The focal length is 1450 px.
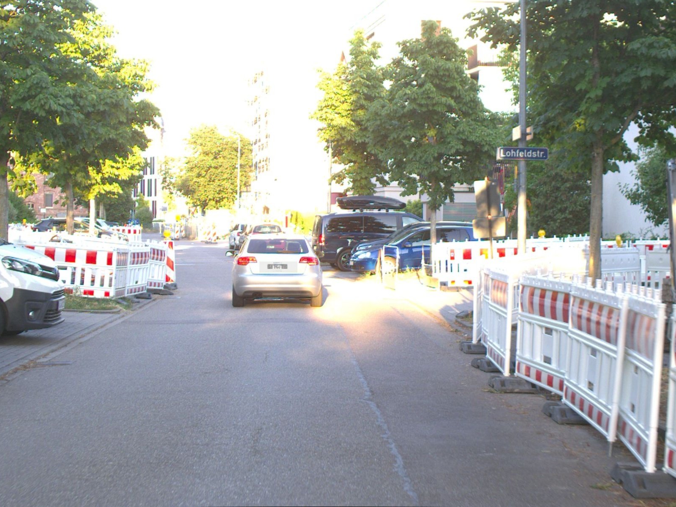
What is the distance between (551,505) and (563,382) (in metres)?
4.69

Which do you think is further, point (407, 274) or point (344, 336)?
point (407, 274)

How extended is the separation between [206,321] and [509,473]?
14752 millimetres

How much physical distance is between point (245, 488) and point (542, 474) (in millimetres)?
2006

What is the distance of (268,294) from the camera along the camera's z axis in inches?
1068

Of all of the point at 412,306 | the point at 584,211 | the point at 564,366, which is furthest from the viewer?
the point at 584,211

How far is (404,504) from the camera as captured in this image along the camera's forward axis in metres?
7.99

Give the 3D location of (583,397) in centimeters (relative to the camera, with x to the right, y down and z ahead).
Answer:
(196, 114, 1159)

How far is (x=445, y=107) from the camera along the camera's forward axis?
39.0m

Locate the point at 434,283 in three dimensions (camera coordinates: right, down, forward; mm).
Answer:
(2457, 762, 36781)

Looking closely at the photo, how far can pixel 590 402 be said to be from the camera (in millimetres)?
11179

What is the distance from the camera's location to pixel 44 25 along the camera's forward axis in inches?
1005

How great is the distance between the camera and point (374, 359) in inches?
666

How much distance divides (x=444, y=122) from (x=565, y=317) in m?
27.8

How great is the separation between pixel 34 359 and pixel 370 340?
4956 millimetres

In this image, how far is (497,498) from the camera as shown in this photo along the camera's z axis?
8200 mm

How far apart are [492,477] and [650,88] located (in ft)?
47.5

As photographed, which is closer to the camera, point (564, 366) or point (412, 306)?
point (564, 366)

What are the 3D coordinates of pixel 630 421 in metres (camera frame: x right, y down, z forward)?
(2.01, 1.15, 10.02)

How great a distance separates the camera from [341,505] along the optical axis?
7915mm

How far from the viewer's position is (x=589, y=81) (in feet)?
76.8

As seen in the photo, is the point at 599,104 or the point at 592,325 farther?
the point at 599,104

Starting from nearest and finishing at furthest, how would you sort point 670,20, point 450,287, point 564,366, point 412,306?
point 564,366
point 670,20
point 412,306
point 450,287
